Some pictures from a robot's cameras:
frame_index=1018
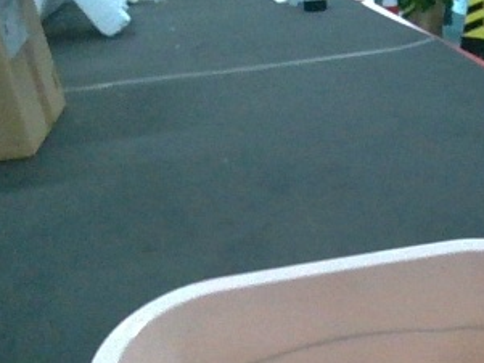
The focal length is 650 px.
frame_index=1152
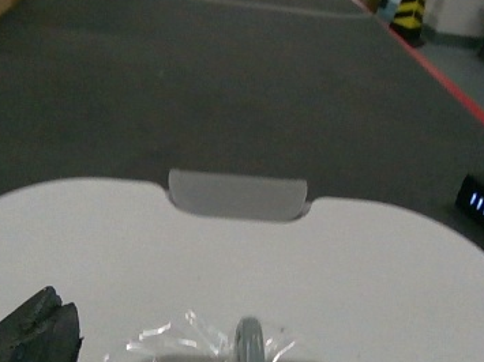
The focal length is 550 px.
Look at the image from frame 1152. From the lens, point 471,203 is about 592mm away.
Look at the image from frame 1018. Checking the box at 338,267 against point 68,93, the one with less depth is the box at 338,267.
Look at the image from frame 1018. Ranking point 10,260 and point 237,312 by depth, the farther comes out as point 10,260.
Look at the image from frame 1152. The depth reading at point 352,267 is 217mm.
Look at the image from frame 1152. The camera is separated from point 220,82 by 836mm.
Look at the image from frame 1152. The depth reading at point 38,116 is 660mm.
